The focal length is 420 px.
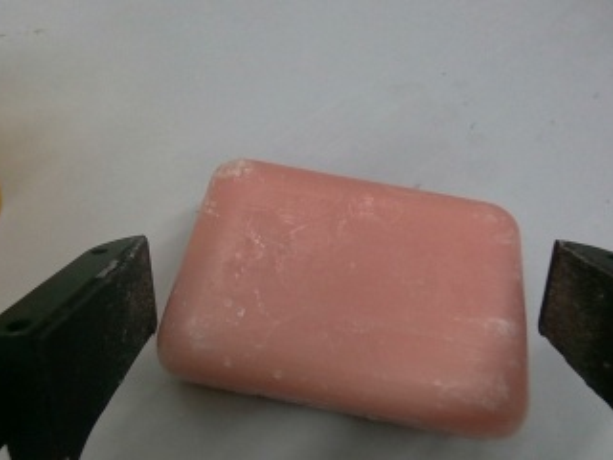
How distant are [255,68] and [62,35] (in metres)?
0.08

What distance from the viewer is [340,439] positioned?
10.0cm

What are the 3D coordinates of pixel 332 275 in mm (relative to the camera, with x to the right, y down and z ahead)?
(5, 10, 88)

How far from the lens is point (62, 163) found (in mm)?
132

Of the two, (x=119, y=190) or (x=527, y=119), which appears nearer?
(x=119, y=190)

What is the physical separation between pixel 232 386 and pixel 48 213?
82 mm

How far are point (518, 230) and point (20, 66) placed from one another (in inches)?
6.85

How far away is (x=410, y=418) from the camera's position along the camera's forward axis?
0.269ft

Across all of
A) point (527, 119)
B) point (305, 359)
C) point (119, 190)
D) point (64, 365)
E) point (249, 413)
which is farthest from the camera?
point (527, 119)

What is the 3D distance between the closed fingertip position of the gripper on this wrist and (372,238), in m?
0.02

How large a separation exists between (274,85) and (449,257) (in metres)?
0.10

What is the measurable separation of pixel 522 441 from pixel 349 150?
9.6 cm

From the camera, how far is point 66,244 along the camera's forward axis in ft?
0.39

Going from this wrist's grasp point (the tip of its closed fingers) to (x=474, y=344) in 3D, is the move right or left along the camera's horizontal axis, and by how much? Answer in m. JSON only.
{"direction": "right", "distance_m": 0.024}

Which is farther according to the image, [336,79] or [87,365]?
[336,79]

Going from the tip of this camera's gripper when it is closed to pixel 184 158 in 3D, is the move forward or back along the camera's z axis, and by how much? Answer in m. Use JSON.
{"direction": "forward", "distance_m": 0.022}

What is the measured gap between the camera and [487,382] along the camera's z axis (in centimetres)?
8.0

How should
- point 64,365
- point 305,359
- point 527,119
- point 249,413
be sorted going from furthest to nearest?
1. point 527,119
2. point 249,413
3. point 305,359
4. point 64,365

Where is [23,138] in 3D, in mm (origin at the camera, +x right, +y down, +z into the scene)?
(-93, -30, 136)

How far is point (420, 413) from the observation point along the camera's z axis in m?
0.08

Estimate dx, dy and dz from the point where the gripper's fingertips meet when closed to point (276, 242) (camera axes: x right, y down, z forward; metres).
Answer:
(-0.016, -0.005, -0.023)

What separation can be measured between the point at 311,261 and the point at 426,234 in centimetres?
2.7

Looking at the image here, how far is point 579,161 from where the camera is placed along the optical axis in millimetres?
144

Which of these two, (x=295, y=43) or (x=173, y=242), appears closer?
(x=173, y=242)

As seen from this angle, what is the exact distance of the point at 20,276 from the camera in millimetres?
115

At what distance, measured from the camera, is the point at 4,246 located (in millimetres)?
119

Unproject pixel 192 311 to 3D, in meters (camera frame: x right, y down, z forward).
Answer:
(-0.023, 0.017, 0.084)
